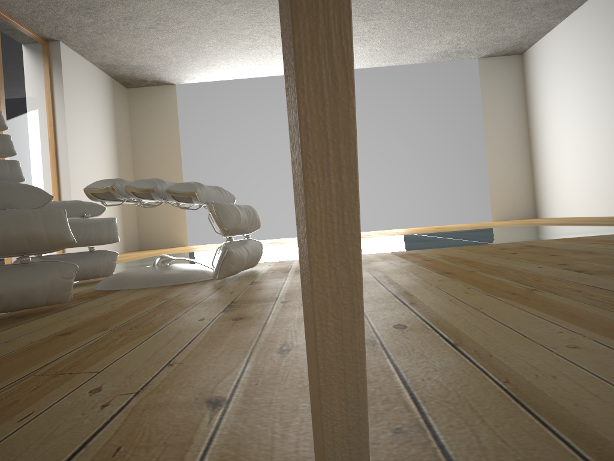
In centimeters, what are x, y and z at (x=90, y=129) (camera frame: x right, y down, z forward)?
(-268, -105, 658)

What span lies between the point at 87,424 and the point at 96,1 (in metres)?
5.30

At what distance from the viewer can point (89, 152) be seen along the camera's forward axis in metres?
6.49

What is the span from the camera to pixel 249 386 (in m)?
0.65

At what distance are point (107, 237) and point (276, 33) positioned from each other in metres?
4.40

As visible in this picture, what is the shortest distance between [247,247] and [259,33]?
460 centimetres

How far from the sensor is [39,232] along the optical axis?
1.50 metres

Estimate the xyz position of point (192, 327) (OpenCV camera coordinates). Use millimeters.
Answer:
(-236, 231, 1090)

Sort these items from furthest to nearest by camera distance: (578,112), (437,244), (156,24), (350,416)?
(578,112)
(156,24)
(437,244)
(350,416)

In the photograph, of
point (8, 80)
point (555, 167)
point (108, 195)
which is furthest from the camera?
point (555, 167)

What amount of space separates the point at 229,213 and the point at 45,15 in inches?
175

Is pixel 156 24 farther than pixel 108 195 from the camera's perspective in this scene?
Yes

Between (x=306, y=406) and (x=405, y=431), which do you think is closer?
(x=405, y=431)

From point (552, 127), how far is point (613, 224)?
3446 millimetres

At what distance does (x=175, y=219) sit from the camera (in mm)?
7992

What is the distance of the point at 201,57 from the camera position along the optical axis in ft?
22.7

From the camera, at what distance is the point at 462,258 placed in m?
2.17

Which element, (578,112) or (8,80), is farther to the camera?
(578,112)

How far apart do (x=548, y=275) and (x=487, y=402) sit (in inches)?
40.1

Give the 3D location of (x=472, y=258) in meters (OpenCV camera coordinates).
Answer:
(0.67, 0.18, 2.14)

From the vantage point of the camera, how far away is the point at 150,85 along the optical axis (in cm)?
798

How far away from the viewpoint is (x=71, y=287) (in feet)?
5.22

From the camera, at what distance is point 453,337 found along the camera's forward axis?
0.82 m
